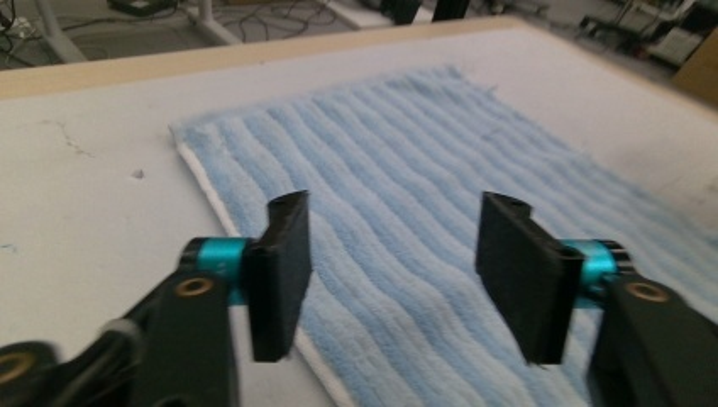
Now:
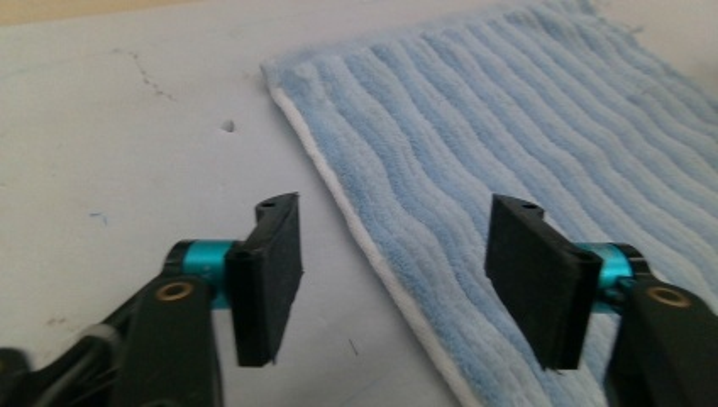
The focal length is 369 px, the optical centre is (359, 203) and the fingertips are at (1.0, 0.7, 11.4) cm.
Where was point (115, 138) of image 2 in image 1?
[35, 187]
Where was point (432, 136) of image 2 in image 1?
[311, 172]
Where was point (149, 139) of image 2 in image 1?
[66, 187]
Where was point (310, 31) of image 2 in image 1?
[216, 100]
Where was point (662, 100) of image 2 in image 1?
[510, 137]
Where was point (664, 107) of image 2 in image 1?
[511, 142]
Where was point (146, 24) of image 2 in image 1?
[75, 101]
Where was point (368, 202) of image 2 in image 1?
[248, 222]
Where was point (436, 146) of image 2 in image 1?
[313, 179]
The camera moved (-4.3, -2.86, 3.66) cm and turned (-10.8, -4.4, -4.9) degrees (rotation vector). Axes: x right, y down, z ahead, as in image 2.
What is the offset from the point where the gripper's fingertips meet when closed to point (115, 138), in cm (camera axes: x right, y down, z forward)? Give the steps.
Match in image 1: (35, 187)
Lens distortion: small
Corrected for the turn = (35, 187) rotated by (10.8, 4.4, 4.9) degrees = (78, 93)
Shift in y = 93 - 138 = -45 px
Pixels from centre = 93 - 203 = -110 px
Depth = (focal length * move down - pixels from centre * move ahead) / shift = (369 * (-2.86) - (-110) * 3.66) / (-45) = (-1055.34 - (-402.6)) / (-45) = -652.74 / (-45) = 14.5 cm
Right of the camera = (x - centre x) * depth / focal length = (115 - 359) * 14.5 / 369 = -9.6 cm
Down from the camera = (y - centre y) * depth / focal length = (138 - 203) * 14.5 / 369 = -2.6 cm
From the fingertips = (right, down, depth) - fingertips = (-9.6, -2.6, 14.5) - (1.0, 0.7, 11.4) = (-10.6, -3.3, 3.1) cm
Between the fingers? no
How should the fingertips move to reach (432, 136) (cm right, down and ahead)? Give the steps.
Match in image 1: (311, 172)
Lens distortion: small
Corrected for the turn = (311, 172) rotated by (10.8, 4.4, 4.9) degrees = (344, 98)
Shift in x = 344 - 432 = -88 px
Pixels from centre = 344 - 359 = -15 px
Depth = (focal length * move right - pixels from centre * move ahead) / shift = (369 * (-4.3) - (-15) * 3.66) / (-88) = (-1586.7 - (-54.9)) / (-88) = -1531.8 / (-88) = 17.4 cm
Right of the camera = (x - centre x) * depth / focal length = (432 - 359) * 17.4 / 369 = 3.4 cm
Down from the camera = (y - centre y) * depth / focal length = (136 - 203) * 17.4 / 369 = -3.2 cm
From the fingertips = (right, down, depth) - fingertips = (3.4, -3.2, 17.4) - (1.0, 0.7, 11.4) = (2.4, -3.9, 6.0) cm
Between the fingers? no
